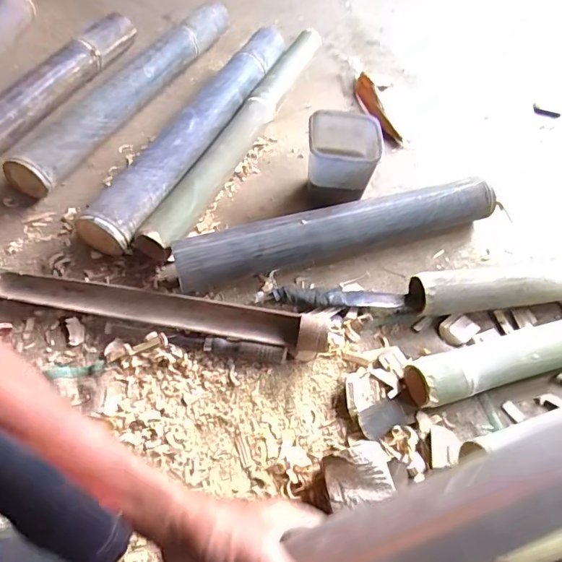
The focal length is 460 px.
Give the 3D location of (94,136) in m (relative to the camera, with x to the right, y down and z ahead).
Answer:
(-0.313, -0.242, 0.772)

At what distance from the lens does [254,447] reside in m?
0.55

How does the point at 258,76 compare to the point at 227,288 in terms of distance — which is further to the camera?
the point at 258,76

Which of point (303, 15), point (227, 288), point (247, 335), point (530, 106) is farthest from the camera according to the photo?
point (303, 15)

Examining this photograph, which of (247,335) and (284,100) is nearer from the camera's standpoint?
(247,335)

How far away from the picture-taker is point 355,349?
0.63 meters

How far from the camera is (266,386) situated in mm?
593

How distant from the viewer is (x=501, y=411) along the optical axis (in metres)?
0.59

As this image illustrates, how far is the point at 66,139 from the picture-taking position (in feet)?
2.38

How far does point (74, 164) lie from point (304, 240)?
0.41 m

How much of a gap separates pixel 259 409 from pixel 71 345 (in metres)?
0.27

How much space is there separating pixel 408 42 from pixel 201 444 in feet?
3.13

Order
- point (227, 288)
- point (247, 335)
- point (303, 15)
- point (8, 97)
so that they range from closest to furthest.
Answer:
point (247, 335)
point (227, 288)
point (8, 97)
point (303, 15)

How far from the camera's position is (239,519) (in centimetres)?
34.2

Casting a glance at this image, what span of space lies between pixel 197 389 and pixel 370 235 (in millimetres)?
332

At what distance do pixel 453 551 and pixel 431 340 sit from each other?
0.34 metres

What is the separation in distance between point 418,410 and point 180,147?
523mm

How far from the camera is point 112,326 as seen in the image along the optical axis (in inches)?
24.26

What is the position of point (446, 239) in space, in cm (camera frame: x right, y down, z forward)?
(26.8, -6.7, 74.4)

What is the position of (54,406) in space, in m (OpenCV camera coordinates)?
(-0.165, 0.091, 0.335)

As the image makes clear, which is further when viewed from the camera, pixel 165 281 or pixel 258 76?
pixel 258 76

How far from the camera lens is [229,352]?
60.9cm

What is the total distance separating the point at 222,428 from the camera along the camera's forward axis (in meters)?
0.56
